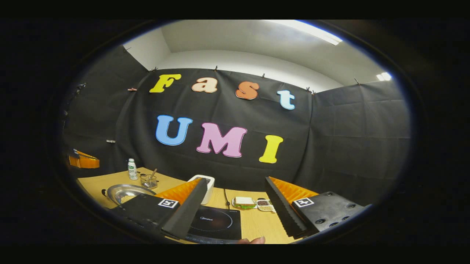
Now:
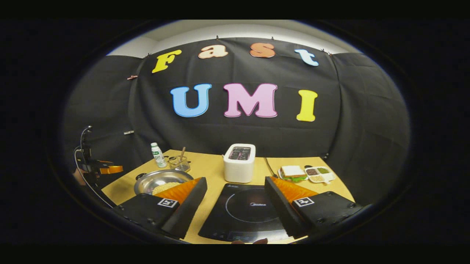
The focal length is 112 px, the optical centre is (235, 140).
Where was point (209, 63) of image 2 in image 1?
[198, 97]
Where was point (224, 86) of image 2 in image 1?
[202, 124]
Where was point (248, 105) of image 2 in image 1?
[218, 144]
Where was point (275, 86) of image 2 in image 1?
[245, 130]
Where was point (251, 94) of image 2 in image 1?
[223, 135]
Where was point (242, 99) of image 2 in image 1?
[214, 139]
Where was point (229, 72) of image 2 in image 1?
[211, 110]
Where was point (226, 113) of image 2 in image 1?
[198, 149]
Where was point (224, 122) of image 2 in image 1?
[195, 156]
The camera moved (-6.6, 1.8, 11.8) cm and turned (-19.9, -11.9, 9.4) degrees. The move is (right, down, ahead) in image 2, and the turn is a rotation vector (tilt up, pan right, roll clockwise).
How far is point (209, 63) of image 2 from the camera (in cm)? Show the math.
Match in image 1: (198, 97)
Lens distortion: too large to triangulate
Depth by eye ~ 61.9 cm
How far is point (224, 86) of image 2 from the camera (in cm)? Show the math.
Match in image 1: (202, 124)
Lens distortion: too large to triangulate
Depth by eye ~ 68.5 cm
